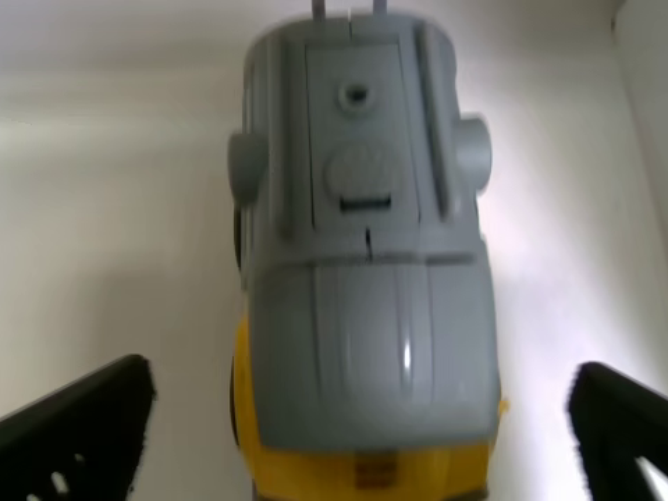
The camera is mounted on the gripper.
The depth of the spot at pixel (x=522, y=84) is 6.5 in.
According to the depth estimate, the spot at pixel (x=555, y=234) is 5.9 in from the camera.
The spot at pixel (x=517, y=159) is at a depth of 6.2 in.
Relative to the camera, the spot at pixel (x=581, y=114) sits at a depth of 6.4 in.
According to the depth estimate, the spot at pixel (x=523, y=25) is 6.8 in from the camera.
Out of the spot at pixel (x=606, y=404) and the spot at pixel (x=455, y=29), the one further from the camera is the spot at pixel (x=455, y=29).
